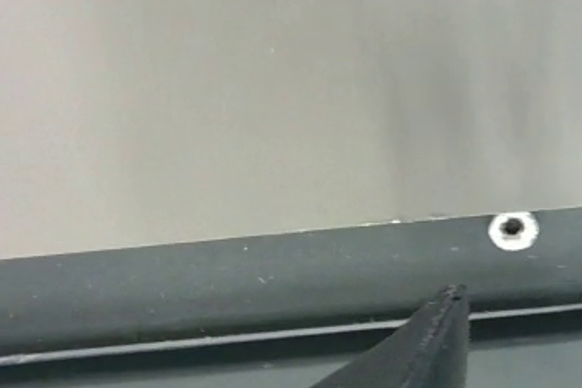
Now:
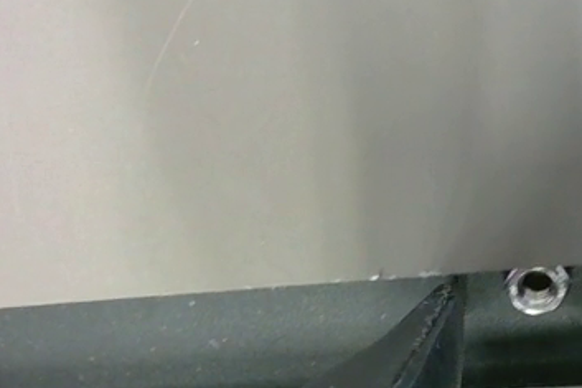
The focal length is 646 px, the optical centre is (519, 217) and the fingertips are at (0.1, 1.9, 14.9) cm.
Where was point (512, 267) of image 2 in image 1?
[494, 213]
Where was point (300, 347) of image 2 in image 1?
[331, 282]
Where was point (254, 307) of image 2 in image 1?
[296, 249]
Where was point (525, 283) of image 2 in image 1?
[504, 227]
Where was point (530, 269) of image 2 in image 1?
[508, 216]
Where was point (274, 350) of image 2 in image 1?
[309, 285]
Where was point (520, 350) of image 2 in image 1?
[500, 280]
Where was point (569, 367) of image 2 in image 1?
[539, 293]
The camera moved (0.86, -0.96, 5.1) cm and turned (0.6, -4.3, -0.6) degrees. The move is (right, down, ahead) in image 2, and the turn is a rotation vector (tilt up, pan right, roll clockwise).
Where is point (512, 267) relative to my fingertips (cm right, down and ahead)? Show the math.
Match in image 1: (494, 213)
Lens distortion: small
With the camera's turn undone = (494, 213) rotated by (-0.6, 4.3, 0.6) degrees = (543, 220)
Parallax in y = 220 - 267 = -47 px
Pixels from centre = 220 - 217 = 3 px
Depth = (focal length * move down - pixels from centre * move ahead) / parallax = (646 * (-0.96) - 3 * 5.1) / (-47) = (-620.16 - 15.3) / (-47) = -635.46 / (-47) = 13.5 cm
Right of the camera = (x - centre x) * depth / focal length = (512 - 519) * 13.5 / 646 = -0.1 cm
Down from the camera = (y - centre y) * depth / focal length = (267 - 217) * 13.5 / 646 = 1.0 cm
From the fingertips = (right, down, depth) - fingertips = (-0.1, 1.0, 13.5) - (0.1, 1.9, 14.9) = (-0.2, -0.9, -1.4) cm
Between the fingers? maybe
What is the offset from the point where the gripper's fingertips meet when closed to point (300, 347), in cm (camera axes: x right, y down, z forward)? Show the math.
Match in image 1: (331, 282)
Lens distortion: small
With the camera's turn undone = (331, 282) rotated by (-0.6, 4.3, 0.6) degrees = (382, 286)
Parallax in x = 382 - 300 = 82 px
Pixels from centre = 382 - 519 = -137 px
Depth = (focal length * move right - pixels from centre * move ahead) / parallax = (646 * 0.86 - (-137) * 5.1) / 82 = (555.56 - (-698.7)) / 82 = 1254.26 / 82 = 15.3 cm
Right of the camera = (x - centre x) * depth / focal length = (300 - 519) * 15.3 / 646 = -5.2 cm
Down from the camera = (y - centre y) * depth / focal length = (347 - 217) * 15.3 / 646 = 3.1 cm
From the fingertips = (right, down, depth) - fingertips = (-5.2, 3.1, 15.3) - (0.1, 1.9, 14.9) = (-5.3, 1.2, 0.4) cm
Between the fingers? no
